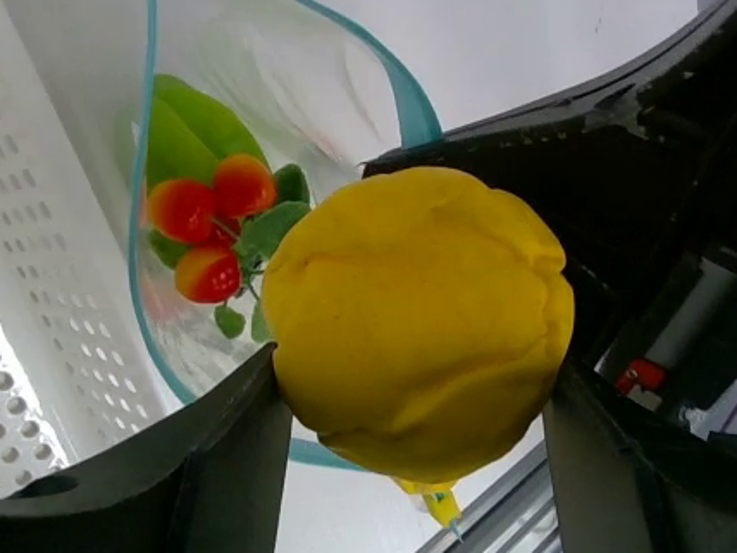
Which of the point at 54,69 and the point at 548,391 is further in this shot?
the point at 54,69

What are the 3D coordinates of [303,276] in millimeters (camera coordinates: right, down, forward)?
(-12, 0, 127)

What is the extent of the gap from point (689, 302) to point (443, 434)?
5.5 cm

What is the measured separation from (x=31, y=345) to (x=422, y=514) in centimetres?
27.4

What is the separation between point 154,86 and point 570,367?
0.254 metres

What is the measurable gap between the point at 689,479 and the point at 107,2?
0.309 metres

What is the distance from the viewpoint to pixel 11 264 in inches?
10.88

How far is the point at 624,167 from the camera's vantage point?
13.6cm

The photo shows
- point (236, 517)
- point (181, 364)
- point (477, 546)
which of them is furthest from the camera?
point (477, 546)

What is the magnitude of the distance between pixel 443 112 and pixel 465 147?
27.9 cm

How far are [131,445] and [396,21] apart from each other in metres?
0.356

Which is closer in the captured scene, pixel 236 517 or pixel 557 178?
pixel 236 517

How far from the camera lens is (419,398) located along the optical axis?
0.121m

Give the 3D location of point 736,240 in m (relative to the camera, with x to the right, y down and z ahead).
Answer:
(0.070, -0.007, 0.122)

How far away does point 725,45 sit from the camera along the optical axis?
0.356 feet

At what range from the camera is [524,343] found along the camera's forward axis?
118mm

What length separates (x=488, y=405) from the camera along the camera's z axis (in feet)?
0.399

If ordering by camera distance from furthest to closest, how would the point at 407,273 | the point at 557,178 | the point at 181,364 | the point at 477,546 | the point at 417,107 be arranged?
1. the point at 477,546
2. the point at 181,364
3. the point at 417,107
4. the point at 557,178
5. the point at 407,273

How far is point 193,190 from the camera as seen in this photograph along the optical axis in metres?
0.256

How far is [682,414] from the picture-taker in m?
0.141

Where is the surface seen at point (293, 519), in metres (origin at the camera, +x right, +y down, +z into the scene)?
(-0.042, 0.138, 0.388)

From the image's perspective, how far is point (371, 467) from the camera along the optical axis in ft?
0.429

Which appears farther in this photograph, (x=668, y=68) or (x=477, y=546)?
(x=477, y=546)
